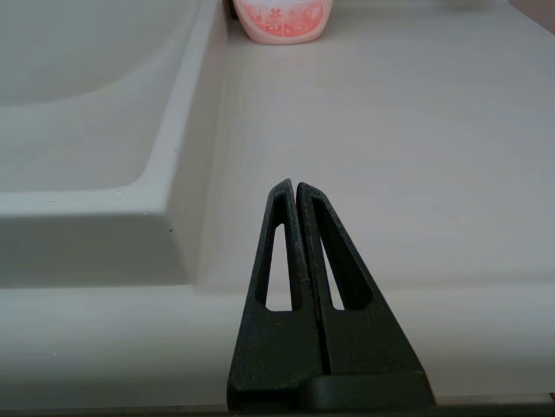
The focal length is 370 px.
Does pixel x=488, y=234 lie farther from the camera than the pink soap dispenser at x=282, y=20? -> no
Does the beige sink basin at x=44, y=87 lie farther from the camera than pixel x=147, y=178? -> yes
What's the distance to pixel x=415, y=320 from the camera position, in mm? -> Its depth is about 183 mm.
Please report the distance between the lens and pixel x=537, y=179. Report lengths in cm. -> Estimated at 25.9 cm.
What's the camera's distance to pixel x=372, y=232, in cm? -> It's about 22.8 cm away.
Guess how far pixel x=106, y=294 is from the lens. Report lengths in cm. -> It's roughly 19.0 cm from the lens.
